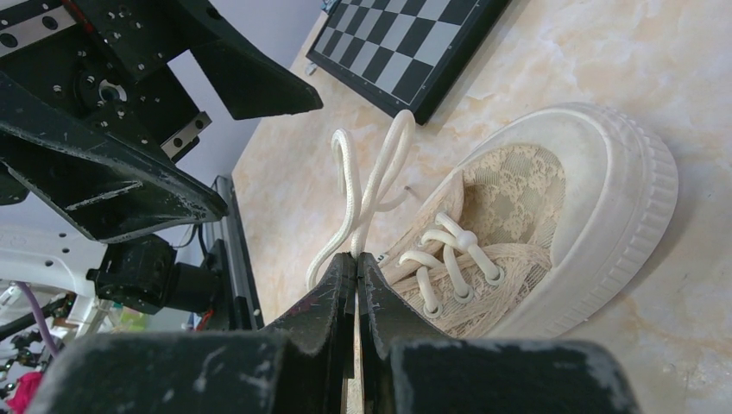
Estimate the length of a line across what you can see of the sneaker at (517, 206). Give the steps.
Physical span ≈ 9.2 cm
Endpoints: (466, 158), (614, 295)
Apparent span = √((614 - 466)² + (295 - 158)²) = 202 px
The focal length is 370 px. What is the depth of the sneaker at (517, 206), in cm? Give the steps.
Depth = focal length · physical span / apparent span = 370 · 9.2 / 202 = 16.9 cm
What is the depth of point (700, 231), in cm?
15.3
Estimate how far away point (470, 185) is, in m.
0.197
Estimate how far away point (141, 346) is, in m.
0.033
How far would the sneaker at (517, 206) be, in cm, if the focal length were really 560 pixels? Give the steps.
Depth = focal length · physical span / apparent span = 560 · 9.2 / 202 = 25.5 cm
